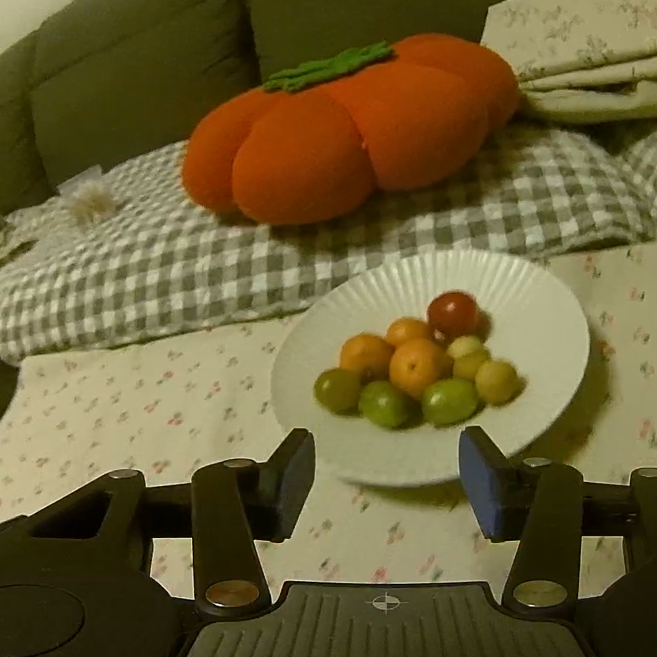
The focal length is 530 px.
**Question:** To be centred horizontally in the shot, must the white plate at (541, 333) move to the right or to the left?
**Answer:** left

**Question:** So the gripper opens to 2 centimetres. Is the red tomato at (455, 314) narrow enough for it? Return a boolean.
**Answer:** false

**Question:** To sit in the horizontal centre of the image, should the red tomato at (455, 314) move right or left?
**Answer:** left

